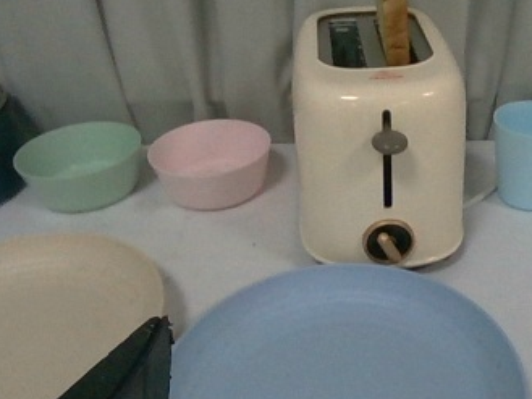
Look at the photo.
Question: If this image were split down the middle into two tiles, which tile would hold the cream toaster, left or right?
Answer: right

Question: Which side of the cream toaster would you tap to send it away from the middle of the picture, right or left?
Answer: left

